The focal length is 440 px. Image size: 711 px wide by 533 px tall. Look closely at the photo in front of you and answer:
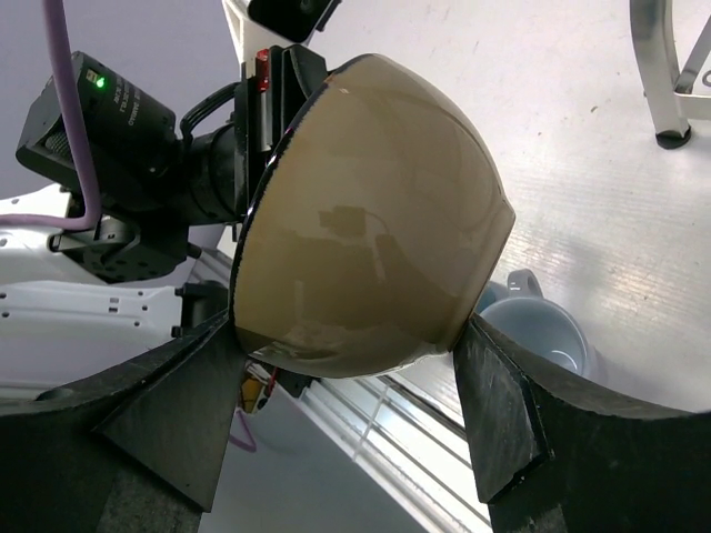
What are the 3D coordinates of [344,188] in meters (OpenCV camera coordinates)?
(-0.005, -0.018, 0.106)

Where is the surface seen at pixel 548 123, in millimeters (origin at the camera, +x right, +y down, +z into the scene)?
(181, -138, 427)

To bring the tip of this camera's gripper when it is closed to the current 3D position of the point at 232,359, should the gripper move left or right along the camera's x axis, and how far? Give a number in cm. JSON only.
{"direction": "left", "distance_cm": 3.5}

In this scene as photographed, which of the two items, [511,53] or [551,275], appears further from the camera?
[511,53]

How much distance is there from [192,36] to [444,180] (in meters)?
0.728

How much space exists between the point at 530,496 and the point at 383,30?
2.245 ft

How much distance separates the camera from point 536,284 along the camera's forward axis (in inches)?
13.85

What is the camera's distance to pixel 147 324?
448 millimetres

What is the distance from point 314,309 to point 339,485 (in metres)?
0.421

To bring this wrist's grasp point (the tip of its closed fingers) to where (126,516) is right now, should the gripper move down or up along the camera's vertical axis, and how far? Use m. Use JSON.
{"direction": "down", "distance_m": 0.027}

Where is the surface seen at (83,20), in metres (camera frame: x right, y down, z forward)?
(-0.385, -0.335, 0.593)

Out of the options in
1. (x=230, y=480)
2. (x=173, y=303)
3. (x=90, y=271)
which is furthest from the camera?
(x=230, y=480)

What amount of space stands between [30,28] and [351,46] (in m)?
0.429

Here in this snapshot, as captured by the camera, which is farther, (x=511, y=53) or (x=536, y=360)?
(x=511, y=53)

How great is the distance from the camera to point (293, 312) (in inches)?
4.35

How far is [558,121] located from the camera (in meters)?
0.421

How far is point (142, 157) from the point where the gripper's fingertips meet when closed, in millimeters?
158

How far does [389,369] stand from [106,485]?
78mm

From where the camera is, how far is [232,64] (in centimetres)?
74.1

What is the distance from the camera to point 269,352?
4.83 inches

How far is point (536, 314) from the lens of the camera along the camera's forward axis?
302mm

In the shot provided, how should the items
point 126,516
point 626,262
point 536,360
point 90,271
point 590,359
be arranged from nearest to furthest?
point 126,516 < point 536,360 < point 590,359 < point 90,271 < point 626,262

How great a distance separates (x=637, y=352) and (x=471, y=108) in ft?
1.011

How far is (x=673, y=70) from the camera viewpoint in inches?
11.11

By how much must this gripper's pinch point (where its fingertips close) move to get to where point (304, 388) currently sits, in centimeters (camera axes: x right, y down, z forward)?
(-6.8, 13.4, 38.8)

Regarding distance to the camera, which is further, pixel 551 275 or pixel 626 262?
pixel 551 275

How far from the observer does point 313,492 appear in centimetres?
48.3
